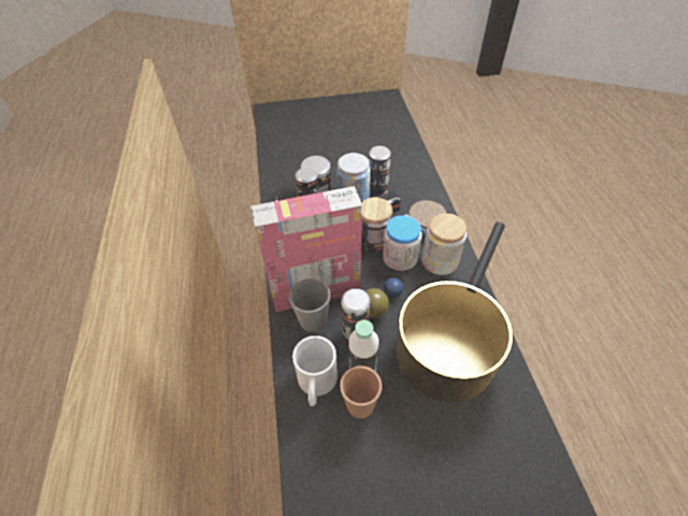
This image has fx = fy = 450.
Between the jar located at (374,223) and the cup located at (360,390), which is further from where the shot was taken? -> The jar
Does pixel (354,8) or pixel (476,331) sit farther from the camera? -> Pixel (354,8)
Tell me the distance from the camera to the box located at (311,242). Roughly is fine. Spell it out. -> Eight hundred thirty-five millimetres
